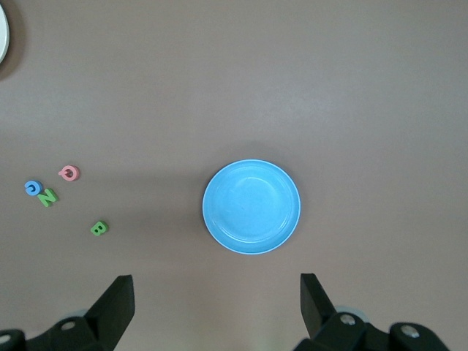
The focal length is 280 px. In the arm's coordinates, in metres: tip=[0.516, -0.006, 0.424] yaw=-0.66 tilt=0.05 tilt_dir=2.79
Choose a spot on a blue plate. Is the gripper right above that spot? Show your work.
Blue plate: pixel (251, 199)
Spot straight below the gripper: (237, 178)
Gap right in the picture ≈ 0.028 m
Gap up in the picture ≈ -0.044 m
Picture right, in the arm's axes = (cos(yaw), sin(yaw)) = (cos(-0.66), sin(-0.66)) = (0.790, -0.613)
Picture up, in the arm's axes = (-sin(yaw), cos(yaw)) = (0.613, 0.790)
Move = gap right × picture right + gap up × picture up = 0.028 × (0.790, -0.613) + (-0.044) × (0.613, 0.790) = (-0.005, -0.052) m
Goal = tip + move = (0.516, -0.006) + (-0.005, -0.052) = (0.511, -0.058) m
Distance to move = √((-0.005)² + (-0.052)²) = 0.052 m
Lined up (within 0.02 m)? 0.052 ≥ 0.02, so no
